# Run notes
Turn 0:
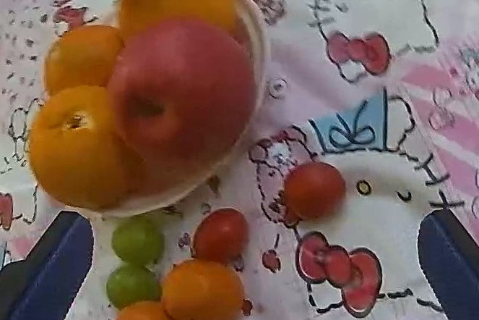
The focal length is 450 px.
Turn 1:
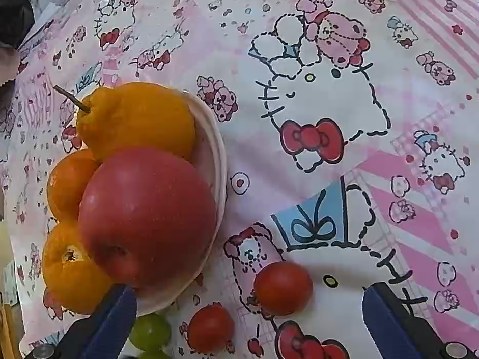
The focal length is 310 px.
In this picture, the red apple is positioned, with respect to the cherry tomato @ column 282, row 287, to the left.
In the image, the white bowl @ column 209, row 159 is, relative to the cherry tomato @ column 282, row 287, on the left.
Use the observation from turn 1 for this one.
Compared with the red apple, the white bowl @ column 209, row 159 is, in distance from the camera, farther.
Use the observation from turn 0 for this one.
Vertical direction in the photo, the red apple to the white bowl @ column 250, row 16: up.
